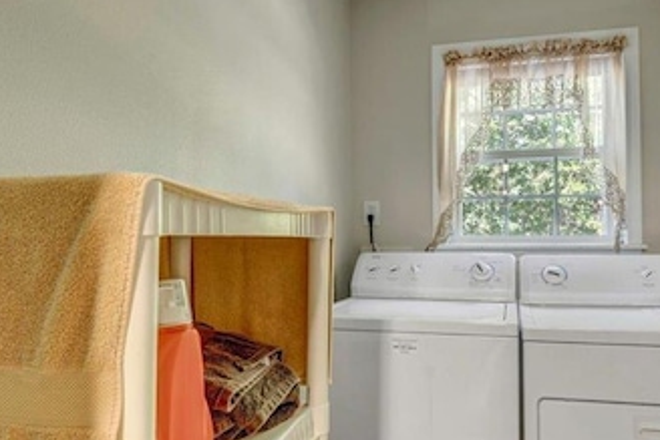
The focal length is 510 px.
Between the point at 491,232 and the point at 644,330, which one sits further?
the point at 491,232

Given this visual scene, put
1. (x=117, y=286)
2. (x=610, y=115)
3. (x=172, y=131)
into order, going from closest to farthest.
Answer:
(x=117, y=286) < (x=172, y=131) < (x=610, y=115)

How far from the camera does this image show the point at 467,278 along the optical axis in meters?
2.12

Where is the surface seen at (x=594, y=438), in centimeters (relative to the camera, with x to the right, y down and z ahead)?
(76, 62, 134)

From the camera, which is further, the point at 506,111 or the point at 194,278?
the point at 506,111

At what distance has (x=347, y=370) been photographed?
1633mm

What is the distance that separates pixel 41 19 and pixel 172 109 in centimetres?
35

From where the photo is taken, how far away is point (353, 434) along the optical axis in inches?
63.5

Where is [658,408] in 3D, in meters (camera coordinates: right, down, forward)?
(0.92, 0.53, 1.29)

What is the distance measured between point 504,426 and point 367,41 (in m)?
1.99

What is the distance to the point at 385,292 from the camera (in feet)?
7.35

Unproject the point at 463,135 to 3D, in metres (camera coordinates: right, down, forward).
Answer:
(0.69, -0.42, 2.49)

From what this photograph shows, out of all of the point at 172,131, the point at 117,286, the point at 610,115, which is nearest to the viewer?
the point at 117,286

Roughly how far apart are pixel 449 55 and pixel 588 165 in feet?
2.87

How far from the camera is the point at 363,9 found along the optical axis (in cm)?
266

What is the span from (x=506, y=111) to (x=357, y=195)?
86cm

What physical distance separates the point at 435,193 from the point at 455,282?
0.54m

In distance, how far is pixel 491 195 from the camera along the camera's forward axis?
97.1 inches

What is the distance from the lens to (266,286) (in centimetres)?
107

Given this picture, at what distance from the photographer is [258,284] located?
1.08 metres

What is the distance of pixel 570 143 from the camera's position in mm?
2339

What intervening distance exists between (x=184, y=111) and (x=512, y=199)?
168 centimetres

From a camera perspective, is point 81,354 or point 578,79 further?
point 578,79
